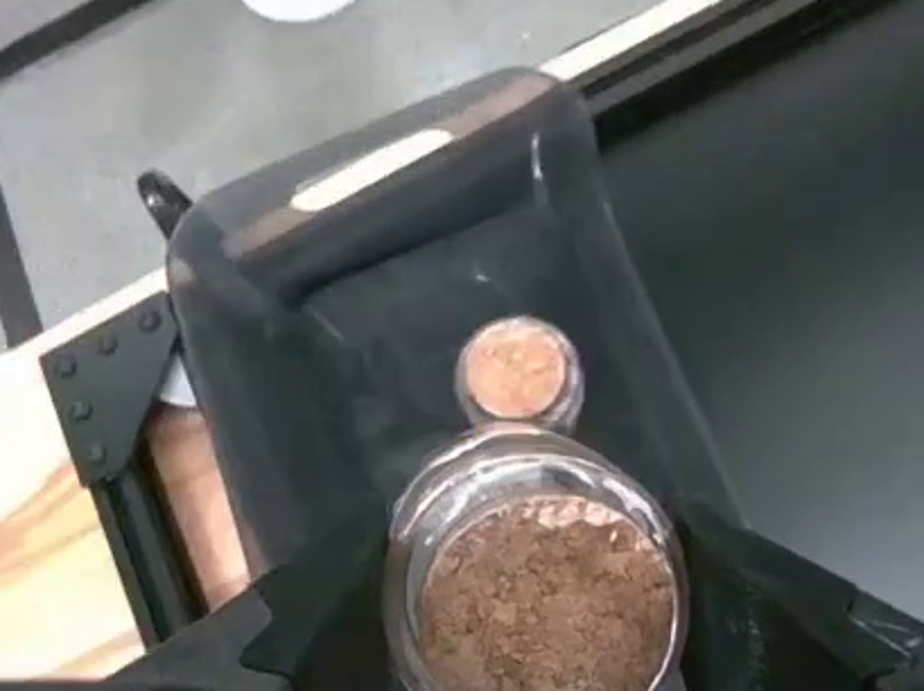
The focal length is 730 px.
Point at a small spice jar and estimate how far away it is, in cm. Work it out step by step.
Pixel: (536, 592)
Endpoints: (387, 567), (685, 611)
Span in the image = sqrt((685 - 387)^2 + (611 - 567)^2) = 301 px
Real span ≈ 3.5 cm
Distance = focal length * real span / span in the image = 730 * 3.5 / 301 = 8.5 cm
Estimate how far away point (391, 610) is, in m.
0.085
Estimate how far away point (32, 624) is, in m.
0.302
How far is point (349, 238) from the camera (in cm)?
28.6
